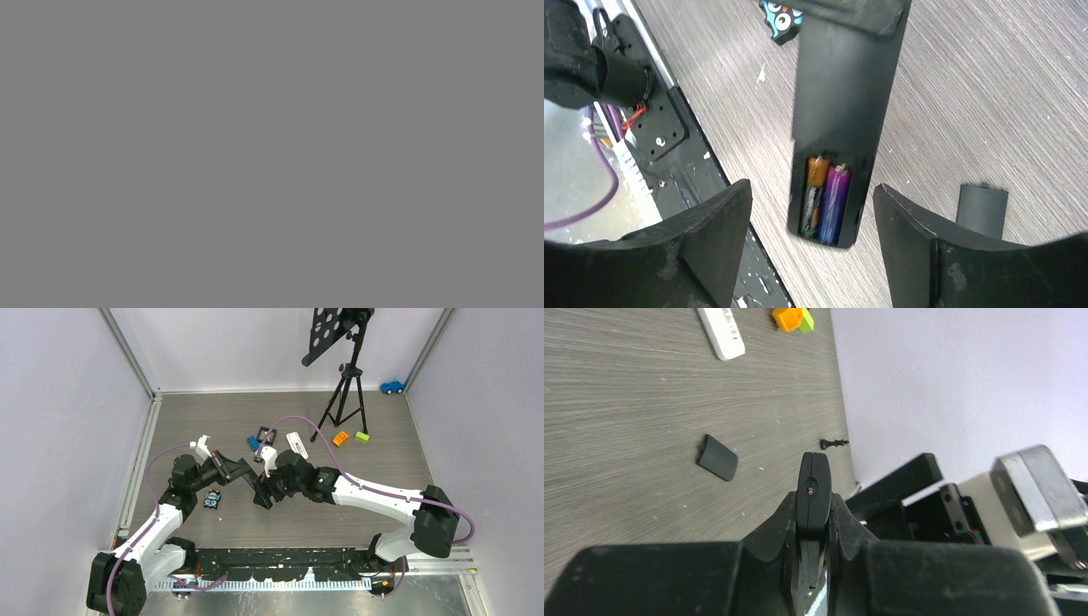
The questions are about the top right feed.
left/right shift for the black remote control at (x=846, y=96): 0.014 meters right
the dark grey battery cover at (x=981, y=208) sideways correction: 0.151 meters right
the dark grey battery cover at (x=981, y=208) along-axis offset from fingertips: 0.039 meters
